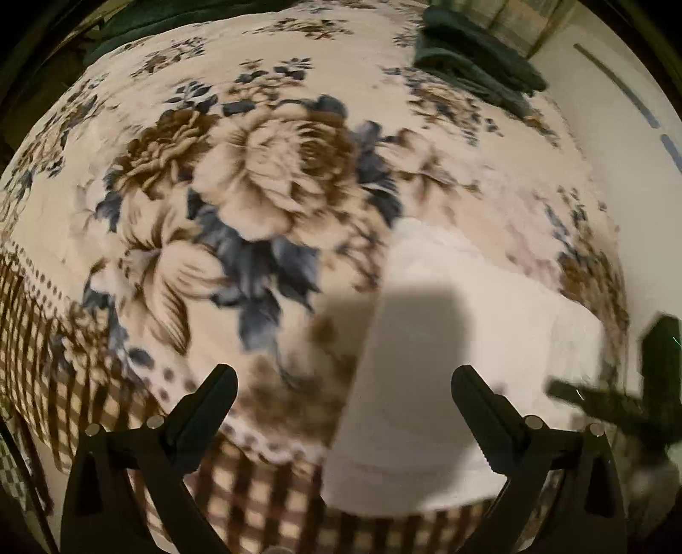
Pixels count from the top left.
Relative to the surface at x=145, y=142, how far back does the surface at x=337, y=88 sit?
6.9 cm
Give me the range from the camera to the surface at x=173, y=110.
22.1 cm
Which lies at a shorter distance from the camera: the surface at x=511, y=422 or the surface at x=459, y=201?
the surface at x=511, y=422
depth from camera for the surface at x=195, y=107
22.6 cm
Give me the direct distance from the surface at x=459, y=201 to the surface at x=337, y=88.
21.4 cm
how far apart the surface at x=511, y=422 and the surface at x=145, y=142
37.0 cm
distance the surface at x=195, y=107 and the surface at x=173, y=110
3.2 cm
